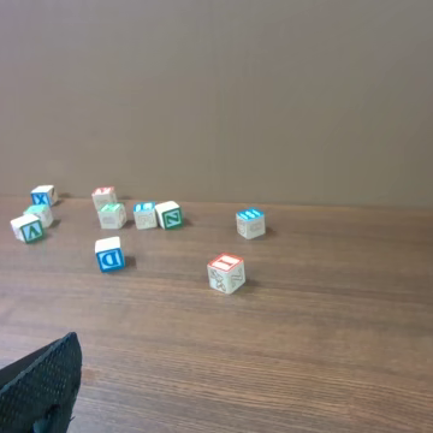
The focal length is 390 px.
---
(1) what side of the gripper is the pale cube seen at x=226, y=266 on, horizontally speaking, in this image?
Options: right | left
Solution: left
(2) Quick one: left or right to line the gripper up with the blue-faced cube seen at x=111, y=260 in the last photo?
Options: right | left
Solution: left
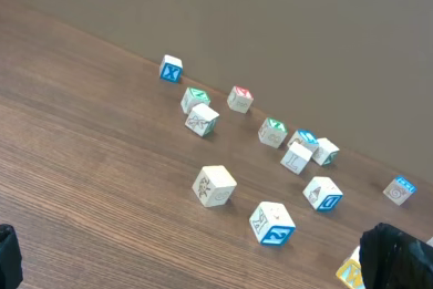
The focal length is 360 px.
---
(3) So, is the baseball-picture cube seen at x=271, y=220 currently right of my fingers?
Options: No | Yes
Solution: Yes
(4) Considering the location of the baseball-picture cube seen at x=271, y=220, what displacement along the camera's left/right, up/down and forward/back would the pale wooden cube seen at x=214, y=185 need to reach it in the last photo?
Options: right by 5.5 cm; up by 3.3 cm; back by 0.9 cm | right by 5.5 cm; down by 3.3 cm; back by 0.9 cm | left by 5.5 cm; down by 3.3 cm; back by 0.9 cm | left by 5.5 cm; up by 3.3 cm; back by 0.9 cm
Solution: right by 5.5 cm; down by 3.3 cm; back by 0.9 cm
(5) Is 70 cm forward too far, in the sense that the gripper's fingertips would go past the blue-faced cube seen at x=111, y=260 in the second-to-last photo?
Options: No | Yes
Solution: Yes
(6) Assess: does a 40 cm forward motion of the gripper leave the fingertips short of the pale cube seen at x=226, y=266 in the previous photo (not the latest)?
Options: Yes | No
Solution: No
